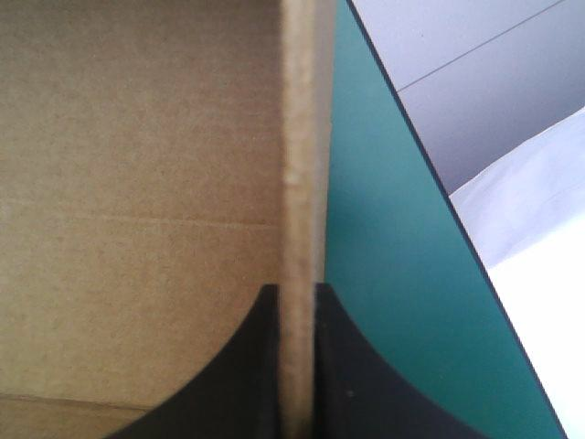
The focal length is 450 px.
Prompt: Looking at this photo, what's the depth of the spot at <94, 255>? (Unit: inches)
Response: Roughly 7.1 inches

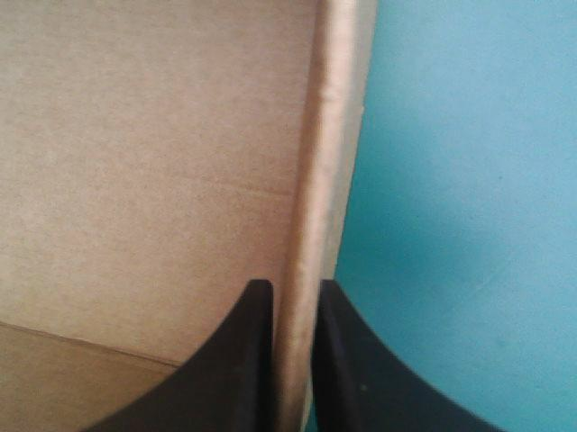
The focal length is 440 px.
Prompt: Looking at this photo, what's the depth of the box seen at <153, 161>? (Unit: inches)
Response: Roughly 7.0 inches

